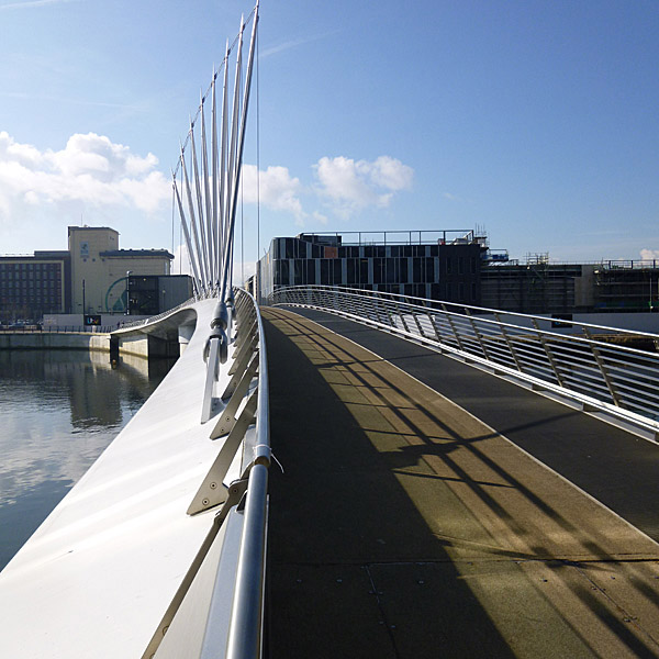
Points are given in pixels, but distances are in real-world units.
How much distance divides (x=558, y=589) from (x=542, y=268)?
230ft

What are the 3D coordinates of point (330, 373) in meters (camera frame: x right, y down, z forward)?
(0.01, 0.89, 12.50)

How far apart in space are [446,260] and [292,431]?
58.9 metres

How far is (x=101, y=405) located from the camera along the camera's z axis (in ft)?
124

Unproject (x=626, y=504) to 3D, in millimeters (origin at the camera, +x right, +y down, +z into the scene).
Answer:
(2554, 1506, 5383)

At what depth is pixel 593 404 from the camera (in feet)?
30.7

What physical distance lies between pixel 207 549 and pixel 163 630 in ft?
2.00

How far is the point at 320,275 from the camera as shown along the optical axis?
64062 millimetres

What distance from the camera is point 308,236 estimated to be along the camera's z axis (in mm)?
65688

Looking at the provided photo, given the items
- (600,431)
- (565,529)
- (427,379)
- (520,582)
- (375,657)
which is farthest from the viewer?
(427,379)

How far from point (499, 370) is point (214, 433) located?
23.5 ft

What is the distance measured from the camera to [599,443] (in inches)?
293

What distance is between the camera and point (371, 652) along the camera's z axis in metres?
3.23

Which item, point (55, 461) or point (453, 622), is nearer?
point (453, 622)

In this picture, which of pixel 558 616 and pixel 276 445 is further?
pixel 276 445

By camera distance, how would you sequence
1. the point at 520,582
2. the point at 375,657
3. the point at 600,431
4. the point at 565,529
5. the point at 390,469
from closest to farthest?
the point at 375,657, the point at 520,582, the point at 565,529, the point at 390,469, the point at 600,431

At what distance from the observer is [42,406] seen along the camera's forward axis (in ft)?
123

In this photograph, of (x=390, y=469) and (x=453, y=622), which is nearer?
(x=453, y=622)

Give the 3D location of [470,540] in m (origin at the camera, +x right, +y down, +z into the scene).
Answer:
(1.04, 1.55, 4.60)

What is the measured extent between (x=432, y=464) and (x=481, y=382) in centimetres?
564

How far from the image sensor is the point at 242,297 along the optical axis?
21.0m

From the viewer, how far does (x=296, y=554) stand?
4.32 meters

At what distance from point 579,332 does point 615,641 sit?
141 feet
